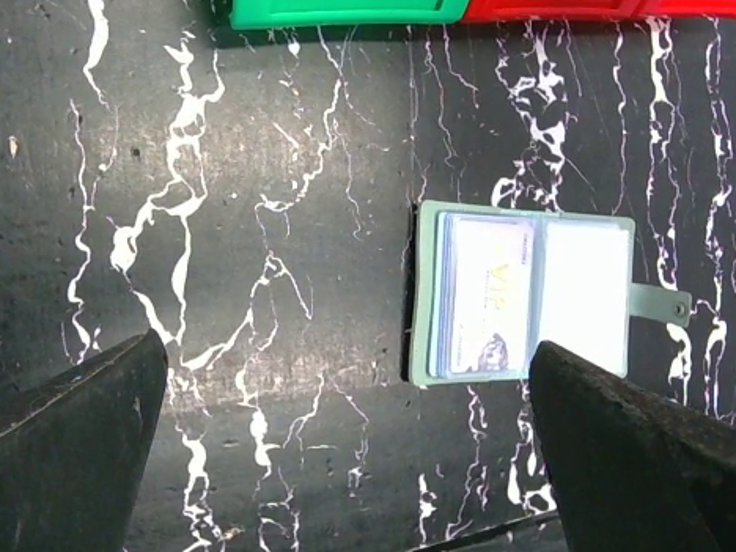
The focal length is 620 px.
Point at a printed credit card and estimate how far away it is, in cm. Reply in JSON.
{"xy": [489, 301], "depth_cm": 35.4}
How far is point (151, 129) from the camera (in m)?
0.29
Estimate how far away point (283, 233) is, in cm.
31.5
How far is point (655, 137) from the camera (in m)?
0.42
